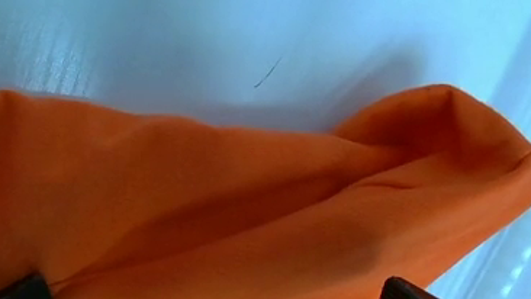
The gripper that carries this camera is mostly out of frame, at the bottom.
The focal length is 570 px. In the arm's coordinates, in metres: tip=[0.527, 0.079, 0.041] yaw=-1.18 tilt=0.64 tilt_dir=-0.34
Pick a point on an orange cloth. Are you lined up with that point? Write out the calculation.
Orange cloth: pixel (216, 261)
Where the gripper would land if lowered straight down: (210, 285)
Offset right in the picture ≈ 0.002 m
Offset up in the picture ≈ 0.007 m
Picture right, in the arm's axes = (cos(yaw), sin(yaw)) = (cos(-1.18), sin(-1.18)) = (0.381, -0.925)
Picture up, in the arm's axes = (-sin(yaw), cos(yaw)) = (0.925, 0.381)
Move = offset right × picture right + offset up × picture up = 0.002 × (0.381, -0.925) + 0.007 × (0.925, 0.381) = (0.007, 0.001) m
New position = tip + move = (0.527, 0.079) + (0.007, 0.001) = (0.534, 0.080) m
Distance to move = √(0.007² + 0.001²) = 0.007 m
Lined up (within 0.02 m)? 0.007 < 0.02, so yes
